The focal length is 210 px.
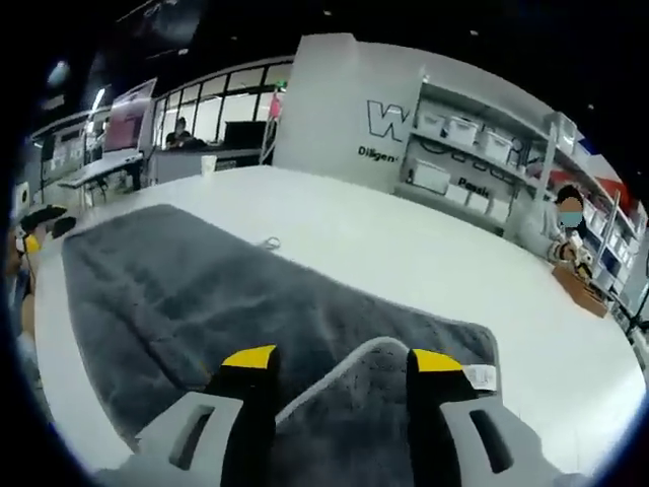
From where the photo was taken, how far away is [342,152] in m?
2.523

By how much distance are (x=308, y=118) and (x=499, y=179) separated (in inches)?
100.05

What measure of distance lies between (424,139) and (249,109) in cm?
315.2

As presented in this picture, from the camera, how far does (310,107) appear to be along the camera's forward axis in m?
2.316

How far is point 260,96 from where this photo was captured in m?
2.973

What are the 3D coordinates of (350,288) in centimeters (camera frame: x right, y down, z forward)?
(1.8, 4.5, 26.5)

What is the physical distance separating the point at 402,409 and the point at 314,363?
0.085 meters

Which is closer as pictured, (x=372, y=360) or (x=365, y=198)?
(x=372, y=360)

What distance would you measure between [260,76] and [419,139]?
10.340ft

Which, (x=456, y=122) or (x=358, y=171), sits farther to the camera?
(x=358, y=171)

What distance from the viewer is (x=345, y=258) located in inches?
13.83

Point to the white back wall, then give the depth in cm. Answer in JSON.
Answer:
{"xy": [325, 111], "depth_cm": 231.6}

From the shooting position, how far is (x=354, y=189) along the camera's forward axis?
0.897 meters

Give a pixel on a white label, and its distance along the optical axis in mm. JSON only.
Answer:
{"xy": [479, 378], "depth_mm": 156}

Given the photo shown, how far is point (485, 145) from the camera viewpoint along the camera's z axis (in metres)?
1.451

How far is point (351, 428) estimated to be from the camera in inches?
4.59

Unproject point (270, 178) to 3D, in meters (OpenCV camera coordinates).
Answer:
(-0.273, -0.311, 0.825)

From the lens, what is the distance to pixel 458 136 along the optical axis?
149.9 centimetres
